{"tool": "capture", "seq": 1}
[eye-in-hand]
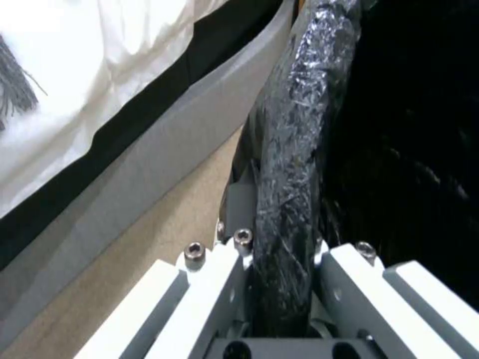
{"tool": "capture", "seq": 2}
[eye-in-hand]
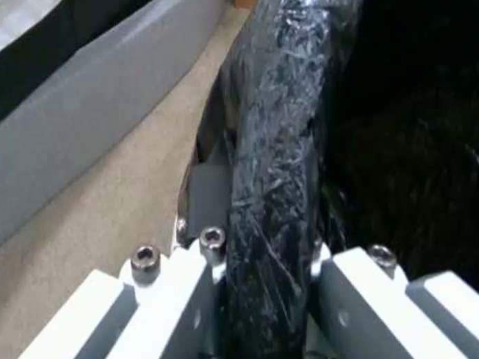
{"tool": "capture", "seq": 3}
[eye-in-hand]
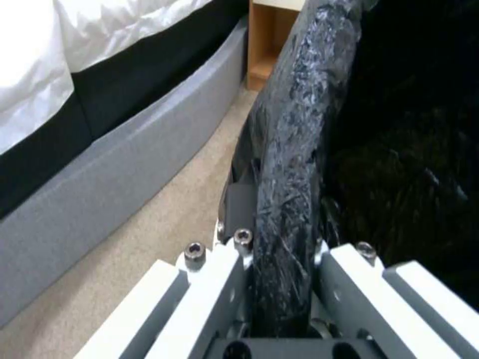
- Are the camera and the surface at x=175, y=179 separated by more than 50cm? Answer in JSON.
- {"value": true}
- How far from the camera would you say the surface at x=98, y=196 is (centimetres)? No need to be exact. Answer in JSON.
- {"value_cm": 57}
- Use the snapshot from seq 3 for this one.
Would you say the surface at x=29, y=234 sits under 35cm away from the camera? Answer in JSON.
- {"value": false}
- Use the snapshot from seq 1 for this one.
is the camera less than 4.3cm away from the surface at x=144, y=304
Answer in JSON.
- {"value": false}
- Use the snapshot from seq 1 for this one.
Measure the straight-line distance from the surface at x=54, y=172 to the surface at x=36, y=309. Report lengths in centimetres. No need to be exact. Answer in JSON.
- {"value_cm": 29}
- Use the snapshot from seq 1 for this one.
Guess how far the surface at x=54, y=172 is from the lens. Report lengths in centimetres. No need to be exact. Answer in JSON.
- {"value_cm": 37}
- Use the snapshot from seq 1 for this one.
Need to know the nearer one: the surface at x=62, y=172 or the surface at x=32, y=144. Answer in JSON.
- {"value": "surface at x=32, y=144"}
